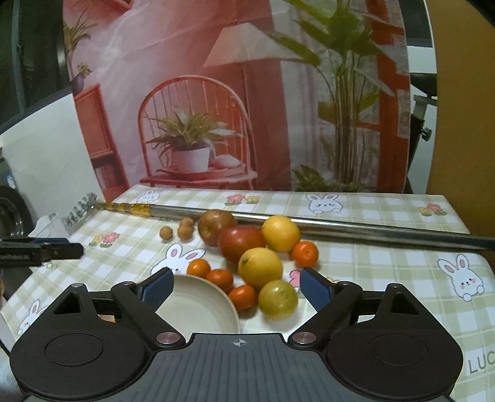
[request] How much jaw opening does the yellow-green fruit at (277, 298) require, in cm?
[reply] 4.6
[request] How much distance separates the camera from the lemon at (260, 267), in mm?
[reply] 276
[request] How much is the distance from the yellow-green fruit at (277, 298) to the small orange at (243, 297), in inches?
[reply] 1.7
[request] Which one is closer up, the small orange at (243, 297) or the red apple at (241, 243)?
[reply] small orange
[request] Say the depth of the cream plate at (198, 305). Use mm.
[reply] 284
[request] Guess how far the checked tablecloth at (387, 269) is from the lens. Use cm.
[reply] 28.4
